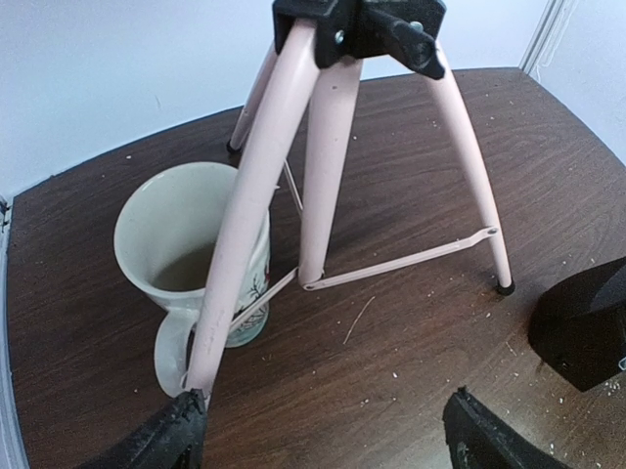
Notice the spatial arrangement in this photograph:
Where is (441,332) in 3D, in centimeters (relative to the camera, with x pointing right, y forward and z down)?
(11.4, 29.5, 8.5)

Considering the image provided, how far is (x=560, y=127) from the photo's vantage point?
536 mm

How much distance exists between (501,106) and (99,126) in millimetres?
684

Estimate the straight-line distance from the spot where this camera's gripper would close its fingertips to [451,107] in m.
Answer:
0.127

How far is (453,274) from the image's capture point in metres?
0.330

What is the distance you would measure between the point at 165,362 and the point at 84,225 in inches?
10.98

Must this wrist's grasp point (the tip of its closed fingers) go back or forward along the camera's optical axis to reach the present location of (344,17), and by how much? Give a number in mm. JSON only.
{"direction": "back", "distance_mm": 18}

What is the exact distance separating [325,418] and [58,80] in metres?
0.479

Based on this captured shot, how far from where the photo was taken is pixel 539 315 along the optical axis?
298 millimetres

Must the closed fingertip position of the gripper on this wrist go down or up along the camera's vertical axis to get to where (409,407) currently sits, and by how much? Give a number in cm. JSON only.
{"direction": "down", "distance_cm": 9.0}

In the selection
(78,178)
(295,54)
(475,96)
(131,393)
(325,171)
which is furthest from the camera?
(475,96)

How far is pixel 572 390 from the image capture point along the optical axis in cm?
26.4

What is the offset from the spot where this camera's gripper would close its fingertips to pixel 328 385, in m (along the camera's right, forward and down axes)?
(0.004, 0.169, 0.068)

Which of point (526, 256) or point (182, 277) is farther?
point (526, 256)

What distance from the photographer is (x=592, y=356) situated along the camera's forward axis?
231mm

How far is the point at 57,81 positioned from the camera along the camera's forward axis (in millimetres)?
280

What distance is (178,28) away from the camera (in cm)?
32.1

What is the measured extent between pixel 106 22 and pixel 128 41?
0.040m

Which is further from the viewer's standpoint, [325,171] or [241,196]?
[325,171]

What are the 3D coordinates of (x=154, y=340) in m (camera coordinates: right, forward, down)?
(-0.154, 0.266, 0.088)

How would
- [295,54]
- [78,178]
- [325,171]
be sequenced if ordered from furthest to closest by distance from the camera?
[78,178] > [325,171] > [295,54]

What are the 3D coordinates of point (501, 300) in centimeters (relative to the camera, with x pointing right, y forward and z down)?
(19.3, 31.7, 6.1)

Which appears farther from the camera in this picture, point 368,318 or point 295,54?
point 368,318

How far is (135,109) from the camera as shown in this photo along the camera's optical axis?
376mm

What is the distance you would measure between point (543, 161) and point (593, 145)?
239mm

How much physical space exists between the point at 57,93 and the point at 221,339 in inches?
16.07

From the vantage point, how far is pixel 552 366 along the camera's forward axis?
0.910 ft
